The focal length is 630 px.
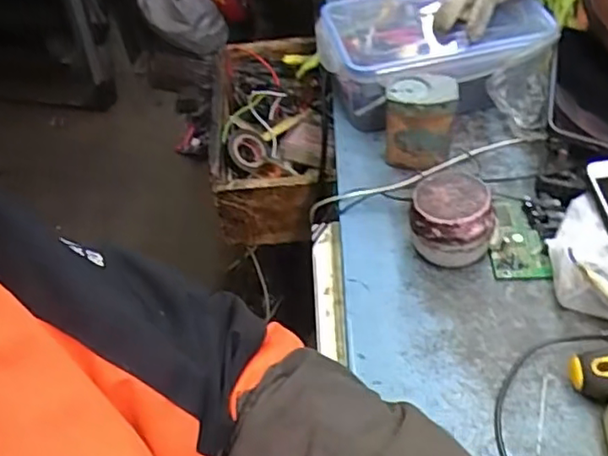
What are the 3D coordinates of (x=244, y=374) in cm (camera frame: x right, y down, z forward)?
(-3.4, 8.4, 36.1)

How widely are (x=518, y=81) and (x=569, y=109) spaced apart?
54 mm

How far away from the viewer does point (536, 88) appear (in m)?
0.592

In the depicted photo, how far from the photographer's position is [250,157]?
77.9 centimetres

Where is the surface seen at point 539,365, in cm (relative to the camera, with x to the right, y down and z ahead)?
(16.1, 9.4, 43.2)

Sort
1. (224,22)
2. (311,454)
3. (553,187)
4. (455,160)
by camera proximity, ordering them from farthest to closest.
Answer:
(224,22), (455,160), (553,187), (311,454)

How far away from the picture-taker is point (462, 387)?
1.402 feet

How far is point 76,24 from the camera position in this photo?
1.722 meters

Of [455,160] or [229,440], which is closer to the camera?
[229,440]

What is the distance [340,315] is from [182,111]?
58.94 inches

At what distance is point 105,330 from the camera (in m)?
0.295

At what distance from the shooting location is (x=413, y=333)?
45.6 cm

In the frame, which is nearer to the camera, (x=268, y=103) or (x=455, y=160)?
(x=455, y=160)

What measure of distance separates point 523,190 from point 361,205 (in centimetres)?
13.6

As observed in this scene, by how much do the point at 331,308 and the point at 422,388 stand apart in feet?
0.376

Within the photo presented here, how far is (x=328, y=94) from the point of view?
0.789 m

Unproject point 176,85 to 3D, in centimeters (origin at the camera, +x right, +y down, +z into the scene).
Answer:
(-38.2, -42.8, 189.1)

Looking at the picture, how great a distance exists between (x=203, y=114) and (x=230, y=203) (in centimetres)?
124.1

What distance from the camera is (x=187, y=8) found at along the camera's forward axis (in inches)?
61.08

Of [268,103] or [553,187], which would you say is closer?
[553,187]

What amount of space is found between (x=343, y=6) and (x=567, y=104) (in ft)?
0.768

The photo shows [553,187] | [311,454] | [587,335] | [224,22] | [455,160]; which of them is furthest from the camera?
[224,22]

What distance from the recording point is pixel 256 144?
779 mm
